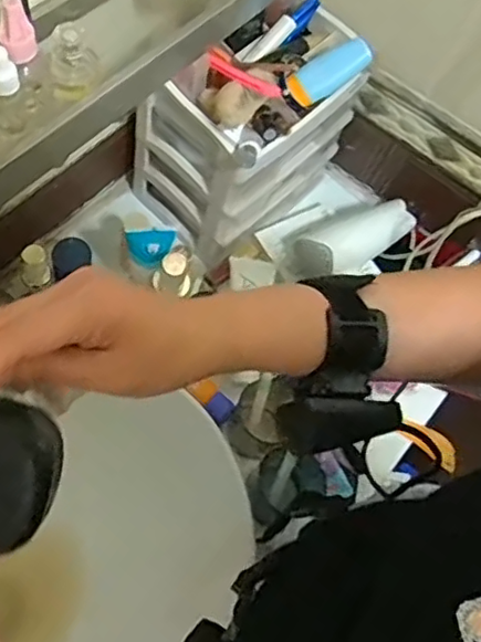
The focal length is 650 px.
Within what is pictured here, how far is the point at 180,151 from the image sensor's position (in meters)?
0.765

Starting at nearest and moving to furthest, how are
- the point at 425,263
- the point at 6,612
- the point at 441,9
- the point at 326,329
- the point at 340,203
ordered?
the point at 326,329, the point at 6,612, the point at 441,9, the point at 425,263, the point at 340,203

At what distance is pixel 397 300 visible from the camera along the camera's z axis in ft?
1.307

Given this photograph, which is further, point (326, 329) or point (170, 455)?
point (170, 455)

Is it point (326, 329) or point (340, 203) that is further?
point (340, 203)

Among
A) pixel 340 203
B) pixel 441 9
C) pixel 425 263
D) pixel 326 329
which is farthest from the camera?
pixel 340 203

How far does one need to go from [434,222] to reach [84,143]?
50.8 cm

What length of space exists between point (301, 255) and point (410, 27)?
0.337m

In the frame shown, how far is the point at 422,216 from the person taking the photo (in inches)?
37.81

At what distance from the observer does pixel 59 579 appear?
0.743 metres

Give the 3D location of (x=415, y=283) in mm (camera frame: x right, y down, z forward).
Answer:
(101, -25, 402)

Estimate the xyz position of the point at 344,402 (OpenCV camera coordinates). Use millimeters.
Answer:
(58, 44, 401)

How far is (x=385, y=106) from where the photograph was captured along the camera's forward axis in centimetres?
85.1

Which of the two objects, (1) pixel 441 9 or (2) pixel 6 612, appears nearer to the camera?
(2) pixel 6 612

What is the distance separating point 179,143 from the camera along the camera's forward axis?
0.755 metres

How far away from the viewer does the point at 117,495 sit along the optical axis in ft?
2.467

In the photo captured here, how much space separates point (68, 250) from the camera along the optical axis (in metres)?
0.758

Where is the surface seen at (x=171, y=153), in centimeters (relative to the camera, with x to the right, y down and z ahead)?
(-8.4, -20.8, 77.6)

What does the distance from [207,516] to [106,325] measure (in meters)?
0.471

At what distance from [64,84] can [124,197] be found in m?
0.440

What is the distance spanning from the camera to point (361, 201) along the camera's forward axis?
1008mm

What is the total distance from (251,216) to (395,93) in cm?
23.8

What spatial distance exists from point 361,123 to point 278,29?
0.718ft
